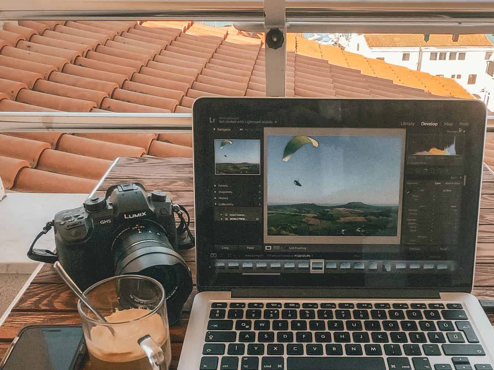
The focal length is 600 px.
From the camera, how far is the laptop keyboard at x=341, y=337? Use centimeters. The laptop keyboard at x=341, y=337 sits about 55.1 cm away.
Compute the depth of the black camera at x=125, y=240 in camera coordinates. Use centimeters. The depth is 58.7 cm.
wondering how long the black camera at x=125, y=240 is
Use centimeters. Somewhere around 14.6 cm.
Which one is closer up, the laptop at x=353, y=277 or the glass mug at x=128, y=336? It looks like the glass mug is nearer.
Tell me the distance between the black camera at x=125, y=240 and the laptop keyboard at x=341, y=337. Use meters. 0.231 m
